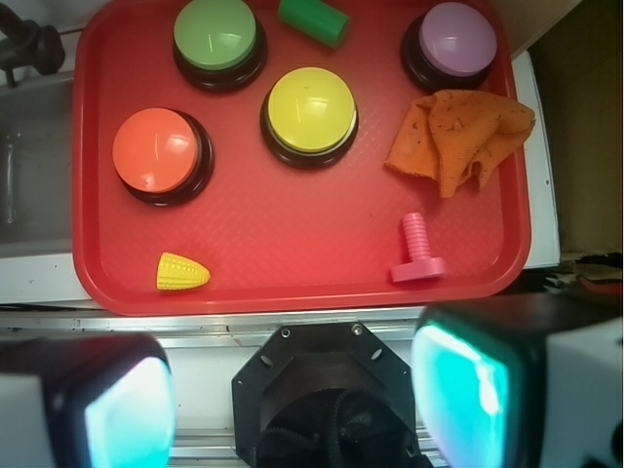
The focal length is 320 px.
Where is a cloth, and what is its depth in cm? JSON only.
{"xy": [458, 134], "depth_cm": 26.7}
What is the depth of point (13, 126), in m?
0.295
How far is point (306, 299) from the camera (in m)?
0.279
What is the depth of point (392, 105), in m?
0.297
